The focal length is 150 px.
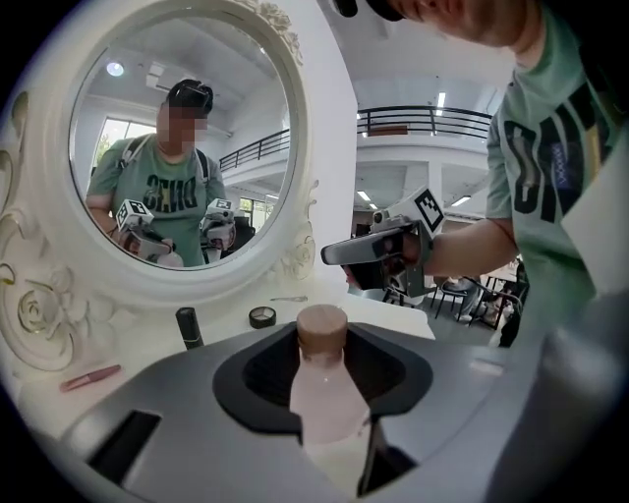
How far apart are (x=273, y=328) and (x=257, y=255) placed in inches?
8.74

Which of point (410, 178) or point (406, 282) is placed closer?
point (406, 282)

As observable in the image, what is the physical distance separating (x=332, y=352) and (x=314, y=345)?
0.014 metres

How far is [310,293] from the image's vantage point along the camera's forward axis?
397 millimetres

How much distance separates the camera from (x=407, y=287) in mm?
192

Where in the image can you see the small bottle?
(319, 383)

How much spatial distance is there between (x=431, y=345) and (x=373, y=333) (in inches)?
1.27

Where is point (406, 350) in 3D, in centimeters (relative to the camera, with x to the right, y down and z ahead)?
(4.0, 4.4, 5.3)

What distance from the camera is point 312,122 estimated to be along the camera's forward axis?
343 mm

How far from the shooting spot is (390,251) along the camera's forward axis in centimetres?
19.0

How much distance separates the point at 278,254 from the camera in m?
0.336

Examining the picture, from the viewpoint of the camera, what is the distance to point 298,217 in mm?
382

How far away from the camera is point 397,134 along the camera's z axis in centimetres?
222.0

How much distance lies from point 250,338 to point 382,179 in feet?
13.762

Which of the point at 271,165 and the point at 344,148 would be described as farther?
the point at 271,165

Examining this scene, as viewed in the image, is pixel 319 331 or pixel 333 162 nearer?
pixel 319 331

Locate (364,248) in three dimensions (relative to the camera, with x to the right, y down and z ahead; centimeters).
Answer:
(6.0, -0.4, 18.3)

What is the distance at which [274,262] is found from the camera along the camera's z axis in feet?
1.087
